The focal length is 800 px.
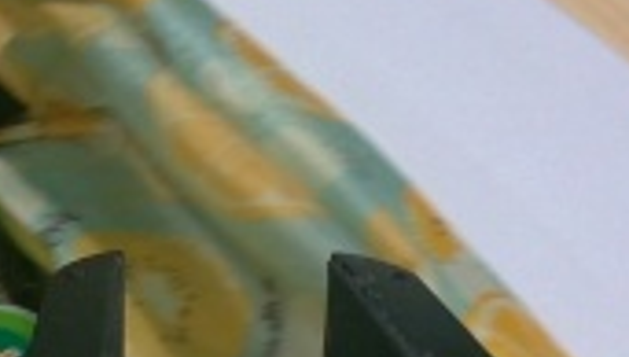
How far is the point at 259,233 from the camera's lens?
200mm

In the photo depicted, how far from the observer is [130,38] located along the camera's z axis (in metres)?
0.225

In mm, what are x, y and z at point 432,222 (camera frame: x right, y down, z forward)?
(29, 12, 212)

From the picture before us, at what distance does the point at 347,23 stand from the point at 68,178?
0.141 m

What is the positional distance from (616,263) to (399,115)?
8.5 centimetres

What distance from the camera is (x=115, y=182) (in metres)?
0.215

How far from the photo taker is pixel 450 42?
32.5 centimetres

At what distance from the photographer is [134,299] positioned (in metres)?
0.201

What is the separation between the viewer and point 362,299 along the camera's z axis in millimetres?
95

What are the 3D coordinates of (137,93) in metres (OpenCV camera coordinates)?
(-0.048, -0.023, 0.218)

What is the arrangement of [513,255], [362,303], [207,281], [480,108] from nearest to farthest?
1. [362,303]
2. [207,281]
3. [513,255]
4. [480,108]

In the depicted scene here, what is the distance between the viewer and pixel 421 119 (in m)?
0.297

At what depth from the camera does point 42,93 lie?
0.225m

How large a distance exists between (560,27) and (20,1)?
0.707ft

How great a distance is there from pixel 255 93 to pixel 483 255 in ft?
0.321

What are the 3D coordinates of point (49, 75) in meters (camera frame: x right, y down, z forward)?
(-0.076, -0.030, 0.224)

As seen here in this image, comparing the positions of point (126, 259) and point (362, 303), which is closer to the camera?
point (362, 303)

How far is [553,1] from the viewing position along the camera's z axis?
36.6 cm

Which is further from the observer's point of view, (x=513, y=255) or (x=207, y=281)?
(x=513, y=255)

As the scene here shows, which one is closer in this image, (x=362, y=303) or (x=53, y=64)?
(x=362, y=303)

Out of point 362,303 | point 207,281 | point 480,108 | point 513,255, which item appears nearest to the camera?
point 362,303

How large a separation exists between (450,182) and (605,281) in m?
0.057

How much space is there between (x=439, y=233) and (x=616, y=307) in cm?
9.1
